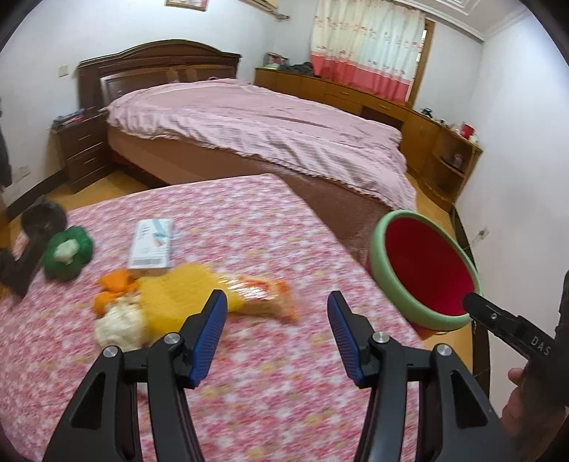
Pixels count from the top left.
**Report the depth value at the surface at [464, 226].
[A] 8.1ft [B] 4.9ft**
[B]

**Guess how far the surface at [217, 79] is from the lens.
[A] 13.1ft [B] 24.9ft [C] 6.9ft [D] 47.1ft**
[C]

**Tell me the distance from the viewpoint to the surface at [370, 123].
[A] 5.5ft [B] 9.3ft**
[A]

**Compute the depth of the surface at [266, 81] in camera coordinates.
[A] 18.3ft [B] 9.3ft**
[B]

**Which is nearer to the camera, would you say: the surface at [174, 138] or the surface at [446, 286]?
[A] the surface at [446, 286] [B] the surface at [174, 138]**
[A]

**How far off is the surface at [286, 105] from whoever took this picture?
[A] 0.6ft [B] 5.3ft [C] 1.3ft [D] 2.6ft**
[B]

